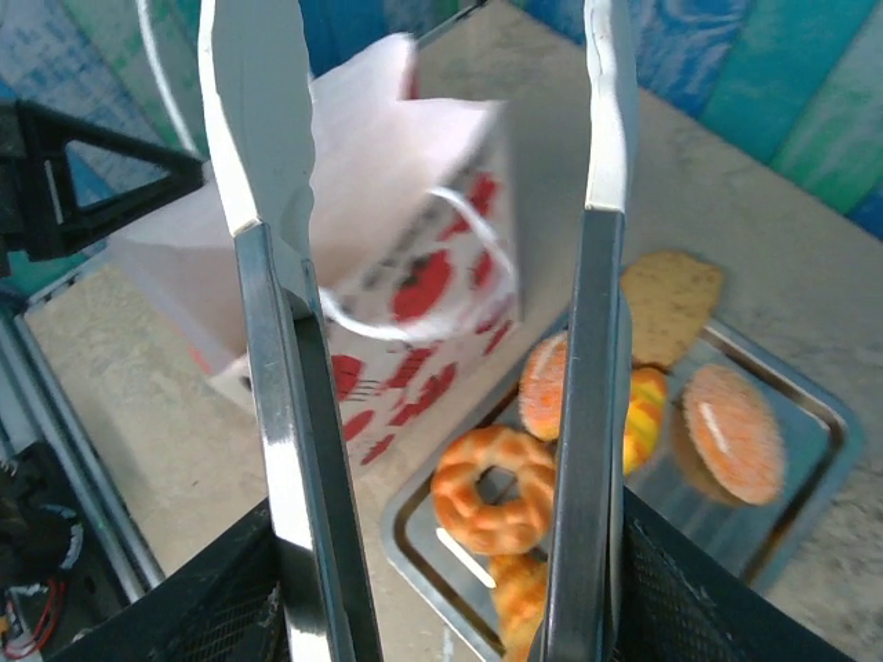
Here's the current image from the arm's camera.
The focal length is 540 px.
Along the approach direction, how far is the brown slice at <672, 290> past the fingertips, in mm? 380
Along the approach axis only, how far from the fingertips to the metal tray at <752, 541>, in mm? 232
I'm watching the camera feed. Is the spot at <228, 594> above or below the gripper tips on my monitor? below
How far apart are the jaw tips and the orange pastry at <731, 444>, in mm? 397
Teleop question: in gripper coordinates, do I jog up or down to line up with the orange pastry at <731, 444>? down
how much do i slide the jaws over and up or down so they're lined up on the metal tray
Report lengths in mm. right 242; down 274
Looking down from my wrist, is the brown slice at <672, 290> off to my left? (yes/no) no
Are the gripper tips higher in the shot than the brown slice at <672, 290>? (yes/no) no
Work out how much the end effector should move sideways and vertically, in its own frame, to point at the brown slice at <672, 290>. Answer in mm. right 201; down 122
